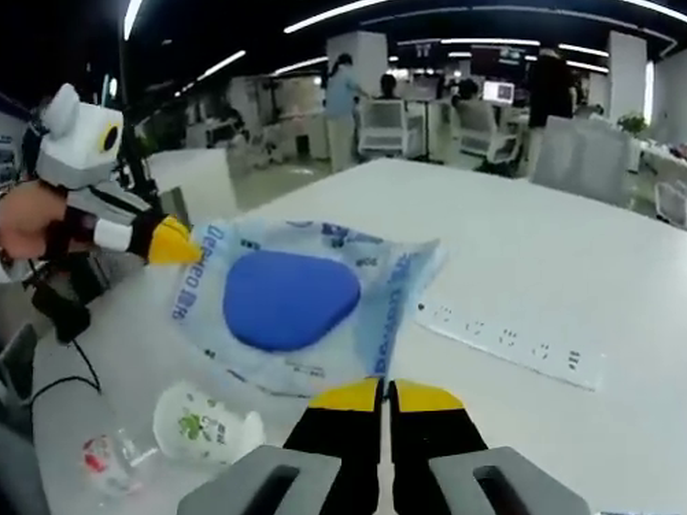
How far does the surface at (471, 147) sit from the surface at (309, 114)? about 8.9 ft
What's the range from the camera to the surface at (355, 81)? about 9.8 ft
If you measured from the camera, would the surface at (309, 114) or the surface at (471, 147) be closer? the surface at (471, 147)
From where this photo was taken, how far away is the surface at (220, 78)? about 13.7 ft
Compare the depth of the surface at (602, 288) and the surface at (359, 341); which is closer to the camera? the surface at (359, 341)
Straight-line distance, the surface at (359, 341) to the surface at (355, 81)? about 11.7 ft
